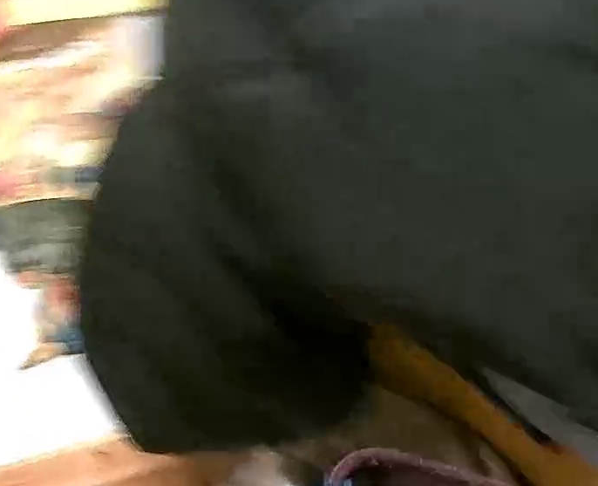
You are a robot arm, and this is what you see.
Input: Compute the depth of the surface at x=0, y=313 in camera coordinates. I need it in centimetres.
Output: about 70.6 cm
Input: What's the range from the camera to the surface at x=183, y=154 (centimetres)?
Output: about 38.1 cm
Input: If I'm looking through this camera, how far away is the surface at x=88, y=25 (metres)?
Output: about 0.717 m
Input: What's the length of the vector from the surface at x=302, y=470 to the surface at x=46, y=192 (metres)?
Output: about 0.422 m
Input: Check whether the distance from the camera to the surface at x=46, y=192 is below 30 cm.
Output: no
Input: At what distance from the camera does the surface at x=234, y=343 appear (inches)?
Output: about 15.9 in
